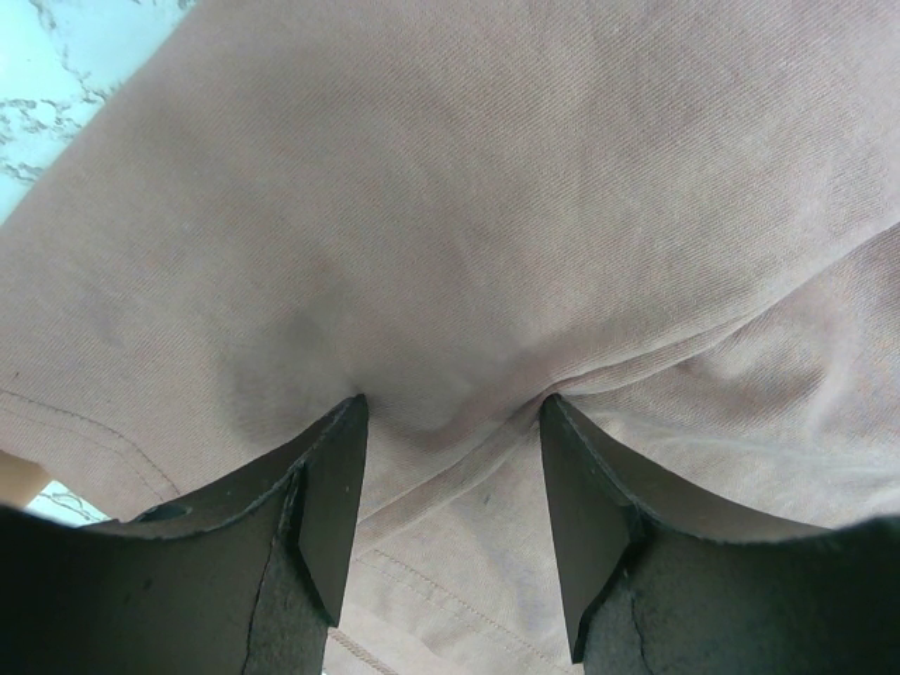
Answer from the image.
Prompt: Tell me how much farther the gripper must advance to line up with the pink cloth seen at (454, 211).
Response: Approximately 0.8 inches.

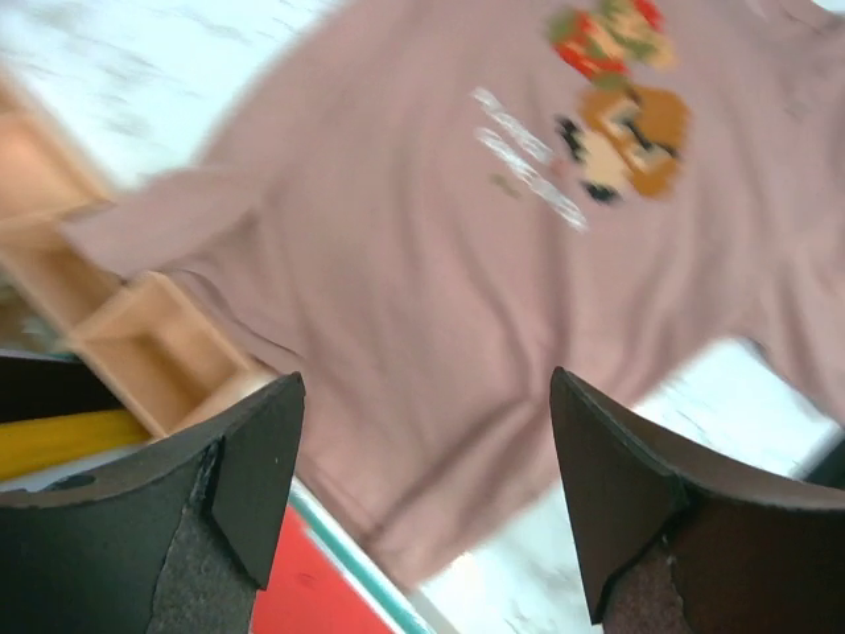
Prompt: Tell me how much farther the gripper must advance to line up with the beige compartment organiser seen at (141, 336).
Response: Approximately 5.9 inches.

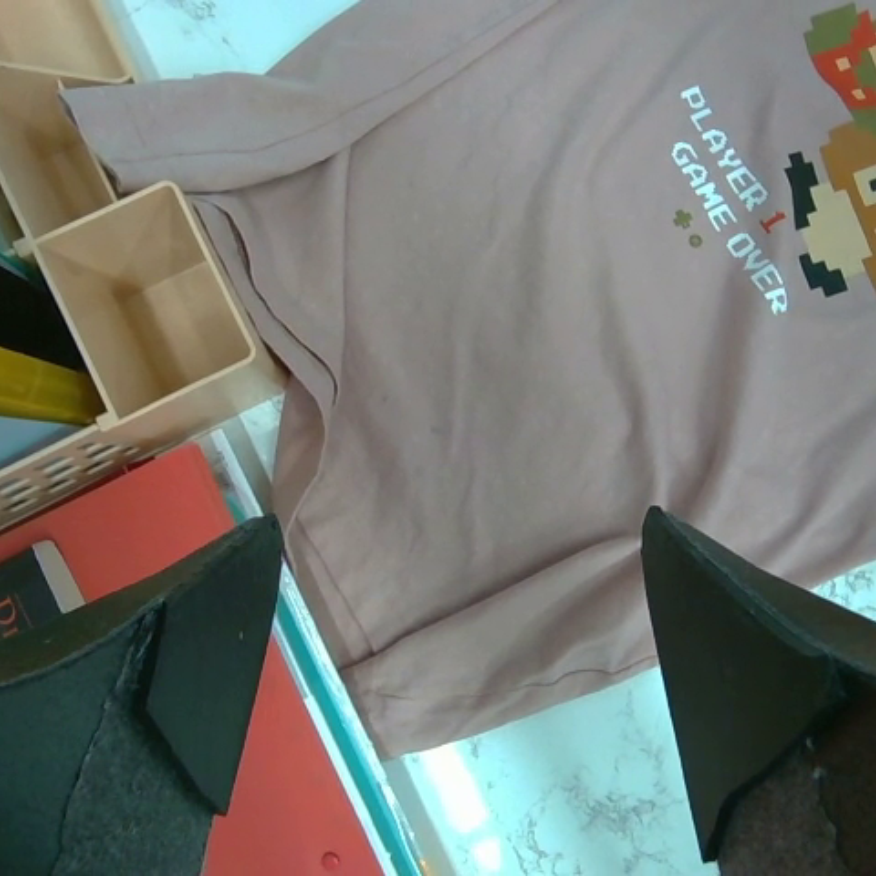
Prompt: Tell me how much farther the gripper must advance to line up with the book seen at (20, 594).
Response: Approximately 2.8 inches.

